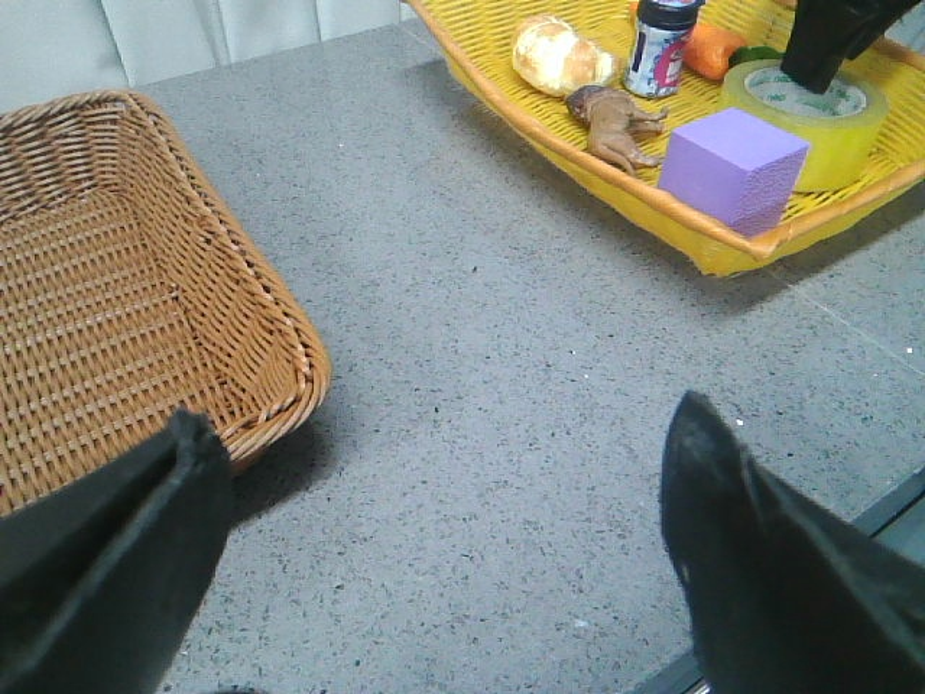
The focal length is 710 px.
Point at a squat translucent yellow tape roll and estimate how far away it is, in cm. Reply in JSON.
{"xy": [840, 122], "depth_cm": 47.2}
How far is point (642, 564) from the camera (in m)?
0.308
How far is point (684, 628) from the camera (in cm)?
28.8
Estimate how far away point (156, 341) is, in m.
0.391
